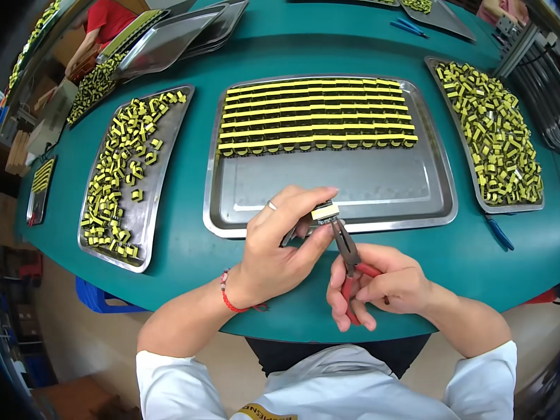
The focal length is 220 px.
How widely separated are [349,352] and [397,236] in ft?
1.008

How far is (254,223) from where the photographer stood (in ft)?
0.654

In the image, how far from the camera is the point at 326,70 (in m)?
0.415

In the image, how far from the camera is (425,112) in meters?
0.299

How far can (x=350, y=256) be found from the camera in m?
0.186

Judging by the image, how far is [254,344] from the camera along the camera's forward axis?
47.2cm

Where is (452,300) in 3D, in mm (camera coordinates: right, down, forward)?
(202, 109, 177)

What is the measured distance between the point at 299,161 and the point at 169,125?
0.298 m

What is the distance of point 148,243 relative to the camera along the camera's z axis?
311 mm

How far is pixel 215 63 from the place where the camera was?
1.420 ft

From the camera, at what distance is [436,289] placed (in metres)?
0.185

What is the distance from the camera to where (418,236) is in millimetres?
257

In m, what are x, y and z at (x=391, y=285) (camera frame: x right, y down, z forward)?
(0.102, 0.071, 0.172)

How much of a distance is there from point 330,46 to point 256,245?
50.9 centimetres

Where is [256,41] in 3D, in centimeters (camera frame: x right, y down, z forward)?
(-6.8, -43.5, 43.0)

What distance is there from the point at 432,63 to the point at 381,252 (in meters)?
0.487
